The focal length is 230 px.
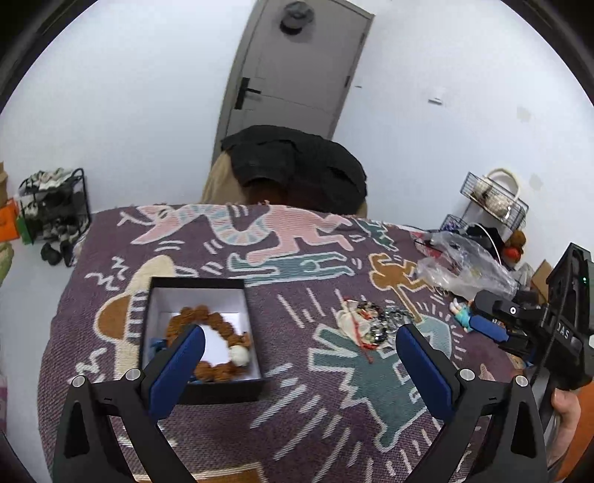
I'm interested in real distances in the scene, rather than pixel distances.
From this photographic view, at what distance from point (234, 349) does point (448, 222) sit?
87.2 cm

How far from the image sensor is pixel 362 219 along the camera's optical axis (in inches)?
23.43

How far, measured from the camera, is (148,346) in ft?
0.520

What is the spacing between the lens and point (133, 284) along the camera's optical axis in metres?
0.244

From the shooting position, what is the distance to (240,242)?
384 millimetres

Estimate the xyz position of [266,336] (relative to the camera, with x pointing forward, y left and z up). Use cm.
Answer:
(25.5, 3.8, -9.2)

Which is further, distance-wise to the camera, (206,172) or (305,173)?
(206,172)

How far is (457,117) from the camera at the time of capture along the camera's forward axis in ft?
2.384

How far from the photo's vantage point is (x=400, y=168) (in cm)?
110.2

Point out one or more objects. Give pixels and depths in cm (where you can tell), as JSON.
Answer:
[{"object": "brown wooden-bead bracelet", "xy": [219, 331]}, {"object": "black jewelry box", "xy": [199, 286], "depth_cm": 22.3}, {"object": "patterned purple cloth", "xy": [297, 409], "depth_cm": 19.3}, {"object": "black garment", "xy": [293, 164], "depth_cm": 62.6}]

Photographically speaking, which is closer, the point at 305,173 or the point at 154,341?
the point at 154,341

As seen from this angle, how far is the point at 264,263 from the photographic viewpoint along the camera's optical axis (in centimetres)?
35.8

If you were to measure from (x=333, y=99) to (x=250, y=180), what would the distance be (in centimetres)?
138.8

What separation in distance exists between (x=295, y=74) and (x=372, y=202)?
1.048 metres

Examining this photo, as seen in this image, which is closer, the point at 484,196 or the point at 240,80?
the point at 484,196

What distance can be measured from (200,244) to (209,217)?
71 millimetres

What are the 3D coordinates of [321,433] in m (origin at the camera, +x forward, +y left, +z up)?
(0.176, -0.022, -0.171)

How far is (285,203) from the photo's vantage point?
69.4 centimetres
